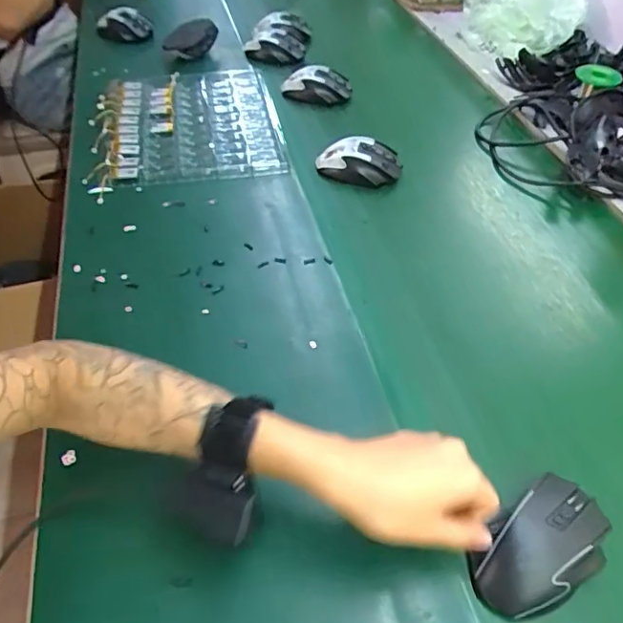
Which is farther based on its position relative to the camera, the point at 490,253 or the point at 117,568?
the point at 490,253

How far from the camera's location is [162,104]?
83.4 cm

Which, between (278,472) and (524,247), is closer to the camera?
(278,472)

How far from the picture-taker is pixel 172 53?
37.00 inches

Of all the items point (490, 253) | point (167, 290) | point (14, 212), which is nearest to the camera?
point (167, 290)

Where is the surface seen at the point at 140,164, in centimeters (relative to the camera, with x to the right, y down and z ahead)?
(-23.2, -20.0, 72.5)

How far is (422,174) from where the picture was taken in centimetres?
76.7

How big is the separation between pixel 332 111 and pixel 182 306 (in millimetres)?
483

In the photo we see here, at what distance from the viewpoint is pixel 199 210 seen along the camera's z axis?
671 mm

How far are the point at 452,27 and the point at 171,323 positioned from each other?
909 mm

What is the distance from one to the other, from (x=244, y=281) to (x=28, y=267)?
3.355ft

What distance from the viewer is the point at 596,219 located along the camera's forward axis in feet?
2.350

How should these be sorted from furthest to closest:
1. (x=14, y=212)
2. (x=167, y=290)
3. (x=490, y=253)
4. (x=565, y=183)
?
(x=14, y=212), (x=565, y=183), (x=490, y=253), (x=167, y=290)

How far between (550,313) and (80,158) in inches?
24.95

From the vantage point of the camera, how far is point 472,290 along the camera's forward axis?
0.623 meters

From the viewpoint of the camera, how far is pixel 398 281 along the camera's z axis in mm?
641

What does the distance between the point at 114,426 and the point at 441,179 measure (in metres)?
0.568

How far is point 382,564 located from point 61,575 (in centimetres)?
23.1

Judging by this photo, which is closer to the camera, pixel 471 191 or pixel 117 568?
pixel 117 568

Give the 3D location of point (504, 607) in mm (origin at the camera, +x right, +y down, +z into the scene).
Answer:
(137, 210, 376)

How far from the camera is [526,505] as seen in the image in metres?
0.397

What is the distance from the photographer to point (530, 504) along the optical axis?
1.308 ft

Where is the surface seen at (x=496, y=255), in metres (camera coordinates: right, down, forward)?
(0.228, -0.069, 0.652)
